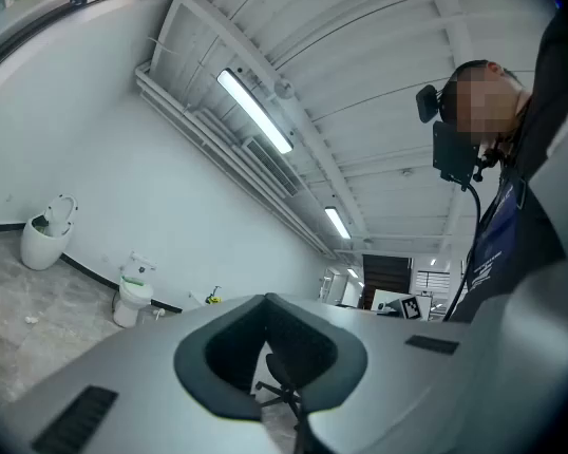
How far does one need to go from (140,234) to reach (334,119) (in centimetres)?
460.1

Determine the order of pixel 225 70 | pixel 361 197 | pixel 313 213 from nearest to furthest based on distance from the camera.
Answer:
1. pixel 225 70
2. pixel 361 197
3. pixel 313 213

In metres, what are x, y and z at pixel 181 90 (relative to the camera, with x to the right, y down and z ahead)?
(-2.405, -3.265, 2.551)

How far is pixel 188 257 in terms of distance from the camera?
352.6 centimetres

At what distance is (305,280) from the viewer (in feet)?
23.168

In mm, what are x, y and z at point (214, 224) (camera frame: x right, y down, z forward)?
(-1848, -56, 4017)

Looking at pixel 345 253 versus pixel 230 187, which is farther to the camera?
pixel 345 253

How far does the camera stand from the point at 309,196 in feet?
16.009

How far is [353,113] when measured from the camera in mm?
2243

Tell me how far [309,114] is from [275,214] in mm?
3479

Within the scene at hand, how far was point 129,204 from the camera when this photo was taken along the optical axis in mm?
2506

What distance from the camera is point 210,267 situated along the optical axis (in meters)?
3.950

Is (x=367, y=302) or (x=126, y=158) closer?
(x=126, y=158)

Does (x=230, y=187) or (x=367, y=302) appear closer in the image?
(x=230, y=187)

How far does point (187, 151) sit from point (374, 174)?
14.993 feet

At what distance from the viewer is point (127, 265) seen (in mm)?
2102

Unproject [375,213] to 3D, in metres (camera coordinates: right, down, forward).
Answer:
(2.747, -0.365, 4.483)

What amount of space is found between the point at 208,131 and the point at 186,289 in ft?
12.720

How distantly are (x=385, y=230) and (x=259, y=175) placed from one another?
452.2 centimetres

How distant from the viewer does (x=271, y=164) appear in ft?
12.136

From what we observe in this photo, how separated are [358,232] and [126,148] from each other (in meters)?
7.127

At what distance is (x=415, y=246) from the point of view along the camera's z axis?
4857 mm

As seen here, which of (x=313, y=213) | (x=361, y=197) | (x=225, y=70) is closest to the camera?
(x=225, y=70)
